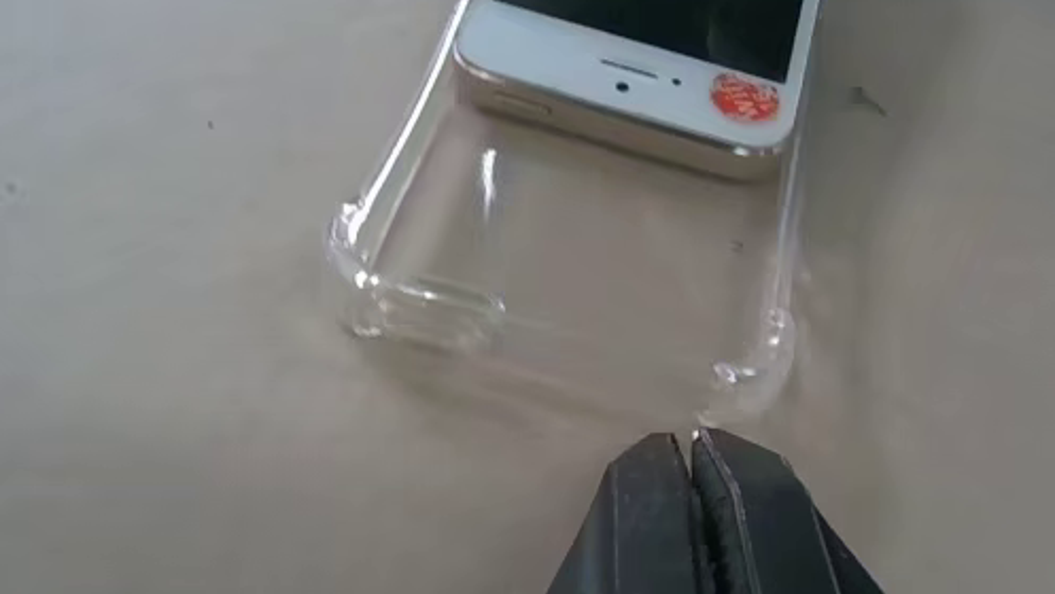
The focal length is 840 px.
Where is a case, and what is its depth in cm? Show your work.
Location: (618, 281)
Edges: (411, 112), (792, 331)
Span in pixels = √((792 − 411)² + (331 − 112)²) = 439 px
Real span ≈ 6.6 cm
Depth = focal length × real span / span in pixels = 840 × 6.6 / 439 = 12.6 cm
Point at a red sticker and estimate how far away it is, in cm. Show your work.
Location: (746, 100)
Edges: (712, 90), (777, 110)
Span in pixels = √((777 − 712)² + (110 − 90)²) = 68 px
Real span ≈ 1.1 cm
Depth = focal length × real span / span in pixels = 840 × 1.1 / 68 = 13.6 cm
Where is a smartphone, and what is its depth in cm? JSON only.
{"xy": [642, 26], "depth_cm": 13.5}
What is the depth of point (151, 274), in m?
0.11
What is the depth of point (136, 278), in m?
0.11
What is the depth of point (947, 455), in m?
0.11
